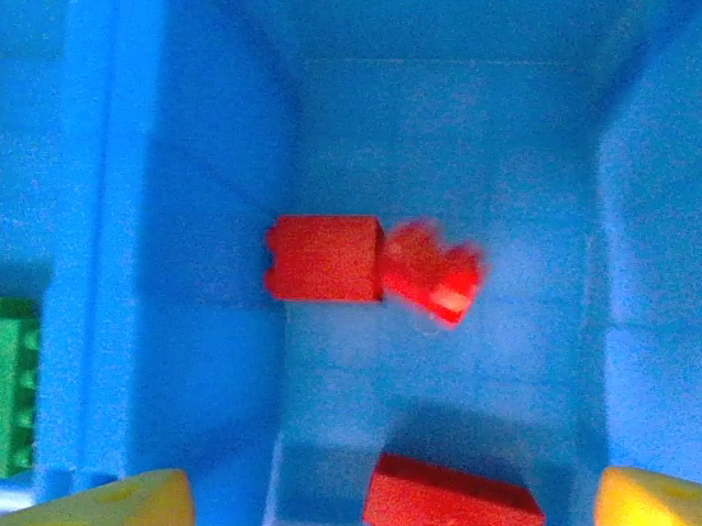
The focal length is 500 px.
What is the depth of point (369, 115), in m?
0.21
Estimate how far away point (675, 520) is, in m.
0.07
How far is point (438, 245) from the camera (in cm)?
20.9
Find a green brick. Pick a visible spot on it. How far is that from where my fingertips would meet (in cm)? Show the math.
Where the fingertips would meet: pixel (393, 494), depth ≈ 9.3 cm
Green brick: pixel (5, 335), depth ≈ 19.7 cm
Forward = object depth - fingertip depth = 19.7 - 9.3 = 10.4 cm
Right of the fingertips ≈ -15.3 cm
Down from the fingertips ≈ -2.4 cm
Distance = √(forward² + right² + down²) = √(10.4² + (-15.3)² + (-2.4)²) = 18.7 cm
